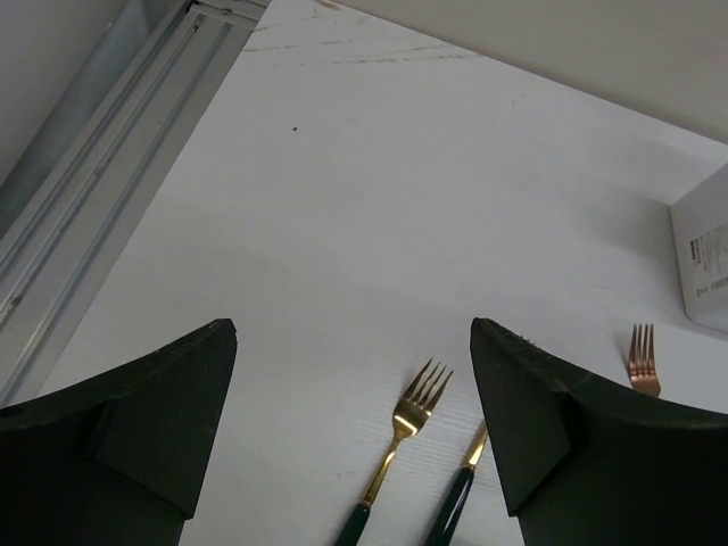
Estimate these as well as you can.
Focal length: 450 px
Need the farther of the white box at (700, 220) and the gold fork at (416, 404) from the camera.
The white box lies farther out.

